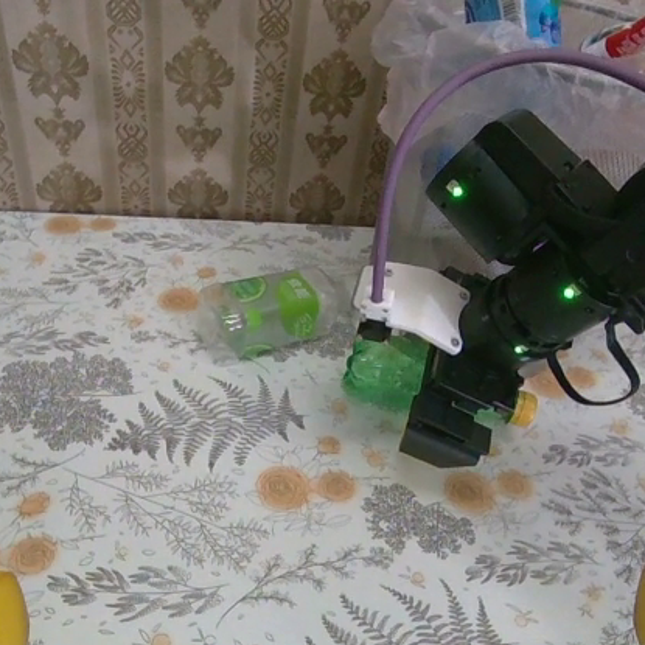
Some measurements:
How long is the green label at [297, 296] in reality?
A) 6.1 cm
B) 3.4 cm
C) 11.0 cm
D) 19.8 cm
A

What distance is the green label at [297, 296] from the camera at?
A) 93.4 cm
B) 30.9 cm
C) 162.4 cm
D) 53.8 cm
D

